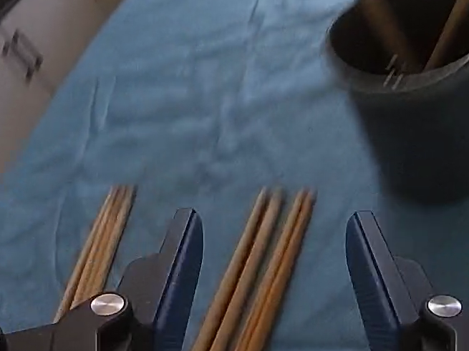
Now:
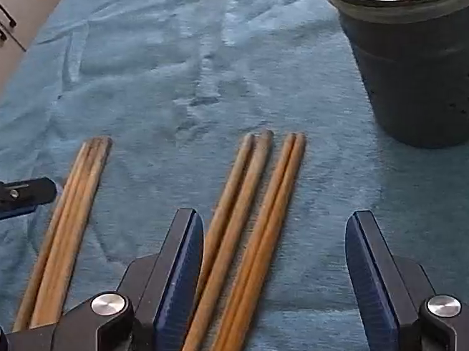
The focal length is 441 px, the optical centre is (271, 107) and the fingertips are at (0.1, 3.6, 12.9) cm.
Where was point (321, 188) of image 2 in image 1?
[327, 241]
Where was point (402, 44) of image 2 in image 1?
[403, 111]
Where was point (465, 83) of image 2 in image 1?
[460, 146]
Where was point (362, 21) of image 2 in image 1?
[367, 93]
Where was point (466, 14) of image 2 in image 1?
[460, 86]
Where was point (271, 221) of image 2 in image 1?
[281, 269]
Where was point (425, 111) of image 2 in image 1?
[424, 170]
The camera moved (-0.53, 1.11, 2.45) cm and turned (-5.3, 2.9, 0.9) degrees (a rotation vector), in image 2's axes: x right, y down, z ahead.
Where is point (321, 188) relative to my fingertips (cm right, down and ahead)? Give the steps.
In image 1: (327, 241)
Lens distortion: too large to triangulate
Depth ≈ 22.7 cm
Right of the camera = (x − centre x) × depth ÷ focal length = (321 − 271) × 22.7 ÷ 441 = 2.6 cm
Down from the camera = (y − centre y) × depth ÷ focal length = (188 − 107) × 22.7 ÷ 441 = 4.2 cm
From the fingertips = (right, down, depth) − fingertips = (2.6, 4.2, 22.7) − (0.1, 3.6, 12.9) = (2.5, 0.6, 9.8) cm
Between the fingers? no
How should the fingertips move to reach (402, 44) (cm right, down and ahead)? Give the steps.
In image 1: (403, 111)
Lens distortion: too large to triangulate
Depth ≈ 16.3 cm
Right of the camera ≈ 5.0 cm
Down from the camera ≈ -2.4 cm
From the fingertips = (right, down, depth) − fingertips = (5.0, -2.4, 16.3) − (0.1, 3.6, 12.9) = (4.9, -6.0, 3.4) cm
Between the fingers? no
